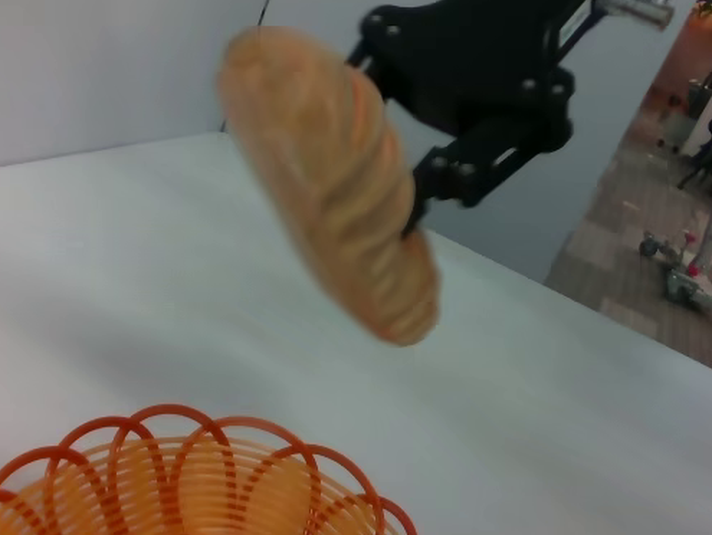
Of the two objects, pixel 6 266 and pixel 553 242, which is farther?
pixel 553 242

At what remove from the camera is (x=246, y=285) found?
0.56 meters

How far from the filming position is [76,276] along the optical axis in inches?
19.06

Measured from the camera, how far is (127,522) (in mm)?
294

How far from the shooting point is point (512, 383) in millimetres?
583

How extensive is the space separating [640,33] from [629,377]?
1.092 ft

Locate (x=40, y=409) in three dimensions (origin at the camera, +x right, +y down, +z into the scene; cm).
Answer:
(-13.5, 6.1, 36.9)

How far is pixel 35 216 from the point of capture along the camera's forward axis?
53.3 cm

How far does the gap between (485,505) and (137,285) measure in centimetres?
22.8

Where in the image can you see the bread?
(328, 179)

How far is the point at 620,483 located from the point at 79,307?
0.32m

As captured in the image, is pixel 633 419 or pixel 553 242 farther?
pixel 553 242

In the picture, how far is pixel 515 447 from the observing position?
503 millimetres

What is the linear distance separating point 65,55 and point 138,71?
3.82 inches

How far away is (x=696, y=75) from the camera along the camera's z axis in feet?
12.74

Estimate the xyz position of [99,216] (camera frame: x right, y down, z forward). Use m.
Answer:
(-0.168, -0.034, 0.569)

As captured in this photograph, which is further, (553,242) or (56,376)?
(553,242)

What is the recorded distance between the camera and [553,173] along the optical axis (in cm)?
87.3
